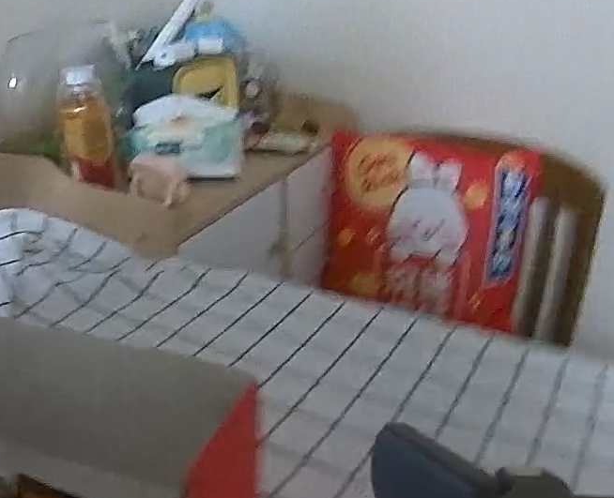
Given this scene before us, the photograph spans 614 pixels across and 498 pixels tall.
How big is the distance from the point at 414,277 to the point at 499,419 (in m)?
0.61

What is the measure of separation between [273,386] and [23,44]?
58.3 centimetres

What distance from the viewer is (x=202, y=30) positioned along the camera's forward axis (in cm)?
117.6

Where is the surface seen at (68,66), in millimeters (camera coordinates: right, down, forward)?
(-312, -249, 876)

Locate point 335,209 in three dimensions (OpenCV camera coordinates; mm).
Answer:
(49, -66, 1179)

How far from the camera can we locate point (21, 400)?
18.28 inches

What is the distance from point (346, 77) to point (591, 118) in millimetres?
447

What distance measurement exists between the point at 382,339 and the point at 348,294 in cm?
54.2

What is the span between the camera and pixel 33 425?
468mm

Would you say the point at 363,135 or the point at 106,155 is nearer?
the point at 106,155

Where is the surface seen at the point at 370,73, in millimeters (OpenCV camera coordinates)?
(121, -313, 1234)

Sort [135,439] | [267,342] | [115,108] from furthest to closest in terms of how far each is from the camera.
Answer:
[115,108] → [267,342] → [135,439]

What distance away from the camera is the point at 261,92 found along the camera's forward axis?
47.72 inches

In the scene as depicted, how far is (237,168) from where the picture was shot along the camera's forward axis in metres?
0.97

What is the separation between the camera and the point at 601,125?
3.592 ft

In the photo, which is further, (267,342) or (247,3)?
(247,3)

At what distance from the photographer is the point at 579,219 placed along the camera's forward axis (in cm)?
108.0

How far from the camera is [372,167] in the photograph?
114.7 cm

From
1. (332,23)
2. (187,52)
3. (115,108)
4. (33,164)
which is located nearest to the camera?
(33,164)

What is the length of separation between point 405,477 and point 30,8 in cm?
101.0

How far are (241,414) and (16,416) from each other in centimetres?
19.7

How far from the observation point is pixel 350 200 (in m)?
1.16

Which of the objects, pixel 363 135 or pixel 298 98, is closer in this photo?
pixel 363 135
